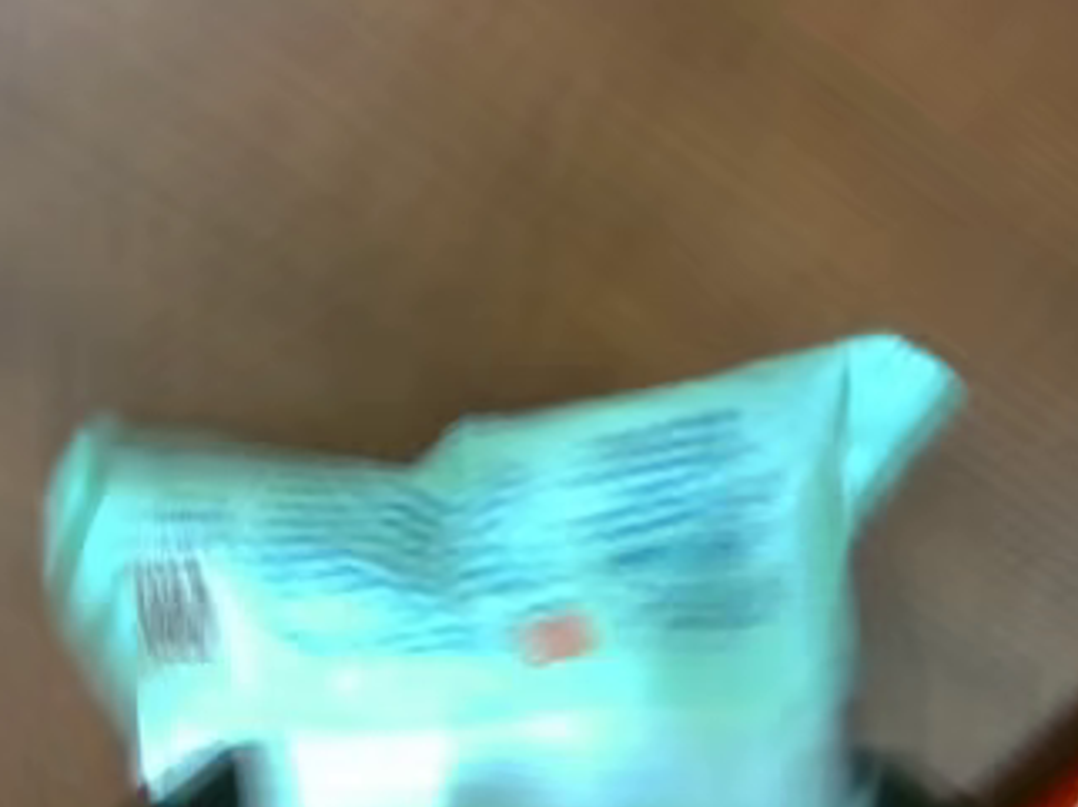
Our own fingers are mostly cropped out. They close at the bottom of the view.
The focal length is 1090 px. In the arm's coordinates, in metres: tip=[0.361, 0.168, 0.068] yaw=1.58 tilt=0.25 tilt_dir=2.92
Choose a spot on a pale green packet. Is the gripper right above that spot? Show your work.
Pale green packet: pixel (510, 634)
Going straight down, the gripper lands at: (533, 585)
Gap right in the image ≈ -0.003 m
Gap up in the image ≈ -0.006 m
Image right, in the arm's axes = (cos(yaw), sin(yaw)) = (cos(1.58), sin(1.58)) = (-0.009, 1.000)
Image up, in the arm's axes = (-sin(yaw), cos(yaw)) = (-1.000, -0.009)
Move = gap right * image right + gap up * image up = -0.003 * (-0.009, 1.000) + (-0.006) * (-1.000, -0.009) = (0.006, -0.003) m
New position = tip + move = (0.361, 0.168) + (0.006, -0.003) = (0.367, 0.165) m
Distance to move = sqrt(0.006^2 + (-0.003)^2) = 0.007 m
Lined up (within 0.02 m)? 0.007 < 0.02, so yes
